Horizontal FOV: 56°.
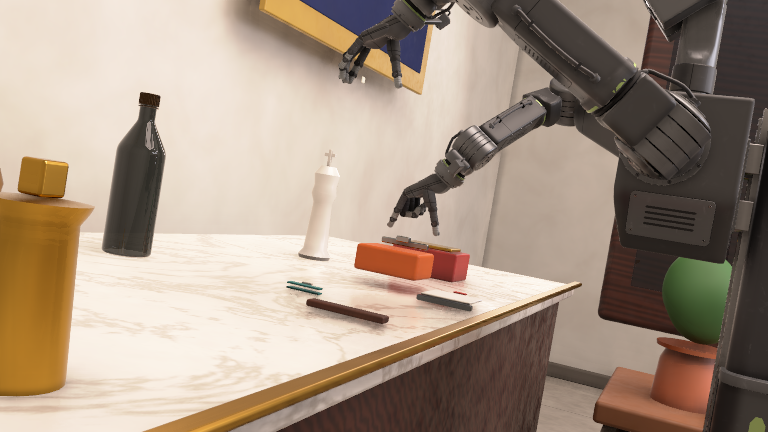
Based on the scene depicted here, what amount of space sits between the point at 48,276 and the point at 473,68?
3.972 meters

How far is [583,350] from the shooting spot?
194.04 inches

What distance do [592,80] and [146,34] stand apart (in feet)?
4.246

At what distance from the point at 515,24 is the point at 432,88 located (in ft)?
9.289

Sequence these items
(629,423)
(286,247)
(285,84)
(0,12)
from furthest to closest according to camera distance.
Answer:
(285,84), (286,247), (629,423), (0,12)

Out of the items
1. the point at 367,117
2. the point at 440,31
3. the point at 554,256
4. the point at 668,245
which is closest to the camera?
the point at 668,245

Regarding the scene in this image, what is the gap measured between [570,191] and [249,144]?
3163 millimetres

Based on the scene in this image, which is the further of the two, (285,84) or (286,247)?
(285,84)

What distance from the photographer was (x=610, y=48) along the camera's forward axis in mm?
926

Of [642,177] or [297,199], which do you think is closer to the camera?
[642,177]

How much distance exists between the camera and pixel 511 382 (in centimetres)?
164.5

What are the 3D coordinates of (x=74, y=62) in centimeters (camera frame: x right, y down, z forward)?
(-70.2, -34.8, 165.3)

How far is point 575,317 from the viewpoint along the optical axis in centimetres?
495.6

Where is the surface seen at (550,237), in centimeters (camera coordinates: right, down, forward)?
(115.2, 14.9, 503.8)

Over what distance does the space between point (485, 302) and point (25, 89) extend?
1.062 m

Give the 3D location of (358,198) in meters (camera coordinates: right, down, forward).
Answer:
(-0.110, -0.076, 3.149)

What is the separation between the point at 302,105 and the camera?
8.512ft

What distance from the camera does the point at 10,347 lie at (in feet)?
1.650

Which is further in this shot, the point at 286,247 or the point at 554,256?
the point at 554,256

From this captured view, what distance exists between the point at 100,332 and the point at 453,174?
831 mm

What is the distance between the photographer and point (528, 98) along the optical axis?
152.2 cm

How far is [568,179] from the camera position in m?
5.003

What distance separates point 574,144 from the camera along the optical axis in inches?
196.65
